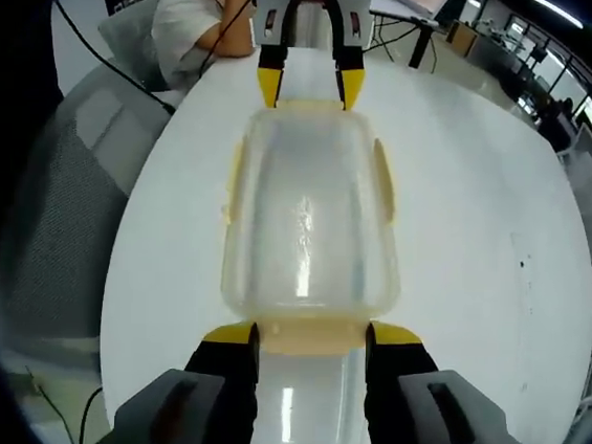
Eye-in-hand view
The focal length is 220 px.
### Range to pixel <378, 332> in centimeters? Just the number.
9.1

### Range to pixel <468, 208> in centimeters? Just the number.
24.4

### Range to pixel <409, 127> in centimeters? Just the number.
30.4

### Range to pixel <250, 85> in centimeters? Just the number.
34.4

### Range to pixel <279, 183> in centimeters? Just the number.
20.9

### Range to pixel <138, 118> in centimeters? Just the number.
27.8

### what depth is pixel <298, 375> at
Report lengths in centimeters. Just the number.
17.1

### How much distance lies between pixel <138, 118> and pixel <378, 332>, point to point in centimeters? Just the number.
42.7

